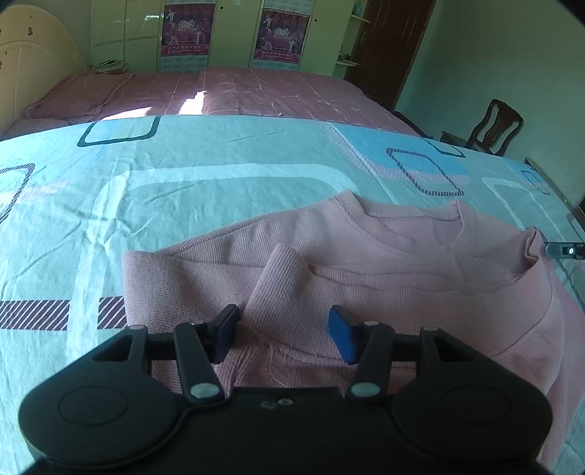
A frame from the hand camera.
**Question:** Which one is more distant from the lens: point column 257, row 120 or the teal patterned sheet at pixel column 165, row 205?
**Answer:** I think point column 257, row 120.

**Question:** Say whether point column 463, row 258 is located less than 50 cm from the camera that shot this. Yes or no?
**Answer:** Yes.

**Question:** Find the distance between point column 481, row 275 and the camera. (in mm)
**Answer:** I'd say 208 mm.

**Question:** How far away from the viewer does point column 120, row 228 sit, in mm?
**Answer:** Around 184 mm.

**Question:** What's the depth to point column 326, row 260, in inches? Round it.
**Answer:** That's 8 in.

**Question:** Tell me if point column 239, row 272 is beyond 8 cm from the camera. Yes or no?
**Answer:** Yes.

